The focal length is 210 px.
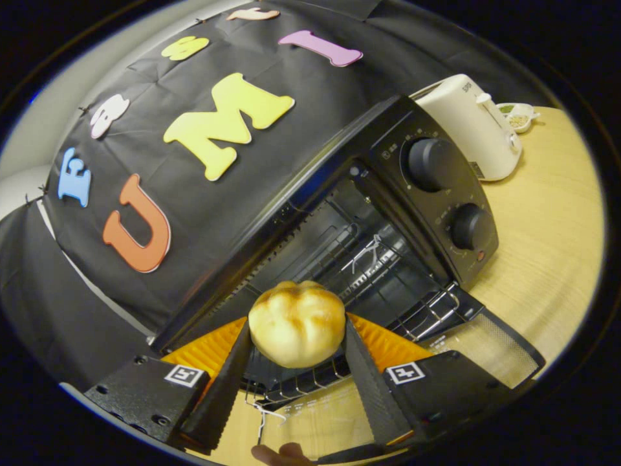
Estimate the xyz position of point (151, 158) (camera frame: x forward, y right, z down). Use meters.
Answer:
(0.471, -0.501, -0.278)

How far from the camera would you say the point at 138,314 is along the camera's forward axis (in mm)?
535

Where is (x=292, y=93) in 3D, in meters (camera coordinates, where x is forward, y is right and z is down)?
(0.470, -0.045, -0.466)

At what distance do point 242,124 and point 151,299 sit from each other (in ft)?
2.37

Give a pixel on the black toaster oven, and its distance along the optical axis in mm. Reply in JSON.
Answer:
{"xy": [395, 139], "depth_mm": 95}

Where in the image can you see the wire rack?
(427, 314)

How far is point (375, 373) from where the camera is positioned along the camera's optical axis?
6.2 centimetres

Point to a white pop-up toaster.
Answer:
(469,129)

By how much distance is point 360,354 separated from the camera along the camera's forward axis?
8.3 cm

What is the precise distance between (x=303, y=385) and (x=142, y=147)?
0.82m

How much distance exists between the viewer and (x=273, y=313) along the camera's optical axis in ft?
0.37

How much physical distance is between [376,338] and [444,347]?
10.7cm

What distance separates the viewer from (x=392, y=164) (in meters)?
0.10

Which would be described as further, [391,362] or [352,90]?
[352,90]

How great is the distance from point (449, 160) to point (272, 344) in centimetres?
15.6

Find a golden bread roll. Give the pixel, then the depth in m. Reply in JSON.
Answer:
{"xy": [297, 323], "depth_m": 0.107}

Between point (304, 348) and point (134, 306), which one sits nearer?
point (304, 348)

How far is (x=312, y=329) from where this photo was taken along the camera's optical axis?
0.348ft

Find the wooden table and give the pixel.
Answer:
[550, 213]

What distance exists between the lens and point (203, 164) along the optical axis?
0.49m

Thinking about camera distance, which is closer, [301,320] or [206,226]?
[301,320]

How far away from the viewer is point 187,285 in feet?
1.75

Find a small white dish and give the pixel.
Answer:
(518, 116)
